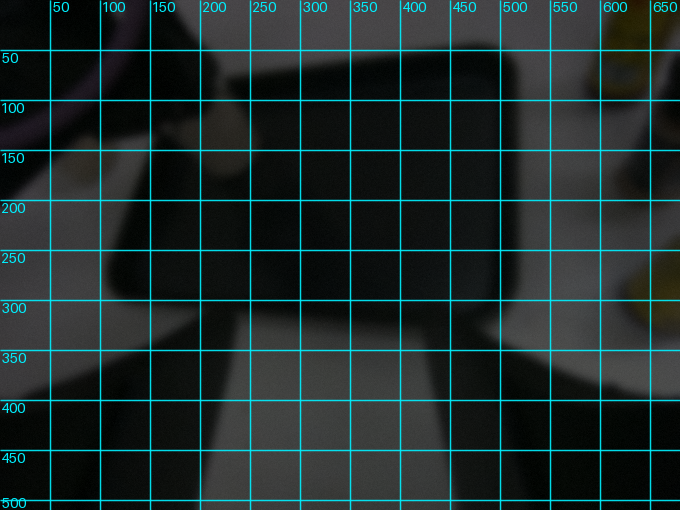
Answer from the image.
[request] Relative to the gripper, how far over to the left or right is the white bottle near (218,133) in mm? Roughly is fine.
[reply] 99 millimetres to the left
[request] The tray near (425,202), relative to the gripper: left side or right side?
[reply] right
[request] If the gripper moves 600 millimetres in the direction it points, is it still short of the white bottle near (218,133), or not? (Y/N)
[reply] N
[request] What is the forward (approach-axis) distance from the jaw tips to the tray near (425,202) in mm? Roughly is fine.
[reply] 162 millimetres
